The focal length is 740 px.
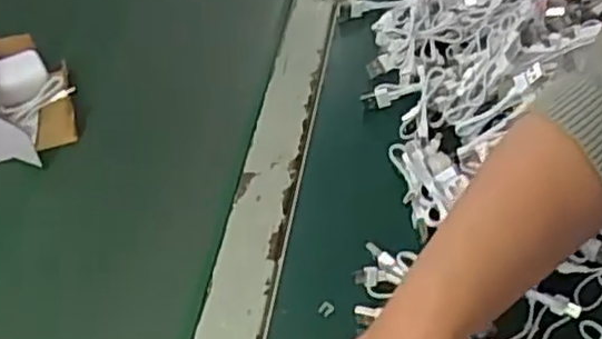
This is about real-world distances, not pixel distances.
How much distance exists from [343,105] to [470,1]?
127 millimetres

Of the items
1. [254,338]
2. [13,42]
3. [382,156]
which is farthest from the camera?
[13,42]

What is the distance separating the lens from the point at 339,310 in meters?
0.45

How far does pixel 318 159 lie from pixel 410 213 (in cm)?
8.6

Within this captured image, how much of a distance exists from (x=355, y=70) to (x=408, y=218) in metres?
0.16

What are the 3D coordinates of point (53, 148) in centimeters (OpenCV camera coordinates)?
(-19.2, -1.6, 57.1)

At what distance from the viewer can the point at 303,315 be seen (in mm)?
449

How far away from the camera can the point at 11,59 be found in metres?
0.60

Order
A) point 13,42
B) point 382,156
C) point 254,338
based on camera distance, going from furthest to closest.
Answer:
point 13,42
point 382,156
point 254,338

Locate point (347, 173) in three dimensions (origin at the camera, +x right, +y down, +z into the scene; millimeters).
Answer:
(33, 3, 525)

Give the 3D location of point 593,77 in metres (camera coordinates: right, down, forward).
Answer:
(0.146, -0.046, 0.373)

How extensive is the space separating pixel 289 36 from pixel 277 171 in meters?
0.16

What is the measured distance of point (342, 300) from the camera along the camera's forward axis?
1.480 feet

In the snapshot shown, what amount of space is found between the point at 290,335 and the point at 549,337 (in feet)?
0.48

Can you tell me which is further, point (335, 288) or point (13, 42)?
point (13, 42)

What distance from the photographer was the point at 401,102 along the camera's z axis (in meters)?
0.56

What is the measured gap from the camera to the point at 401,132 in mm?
543

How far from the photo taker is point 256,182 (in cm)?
52.8

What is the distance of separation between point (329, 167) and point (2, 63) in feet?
0.93

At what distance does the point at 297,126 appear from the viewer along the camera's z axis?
1.863 ft

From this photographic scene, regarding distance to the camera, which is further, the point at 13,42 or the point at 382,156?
the point at 13,42

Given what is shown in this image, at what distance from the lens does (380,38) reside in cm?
61.7
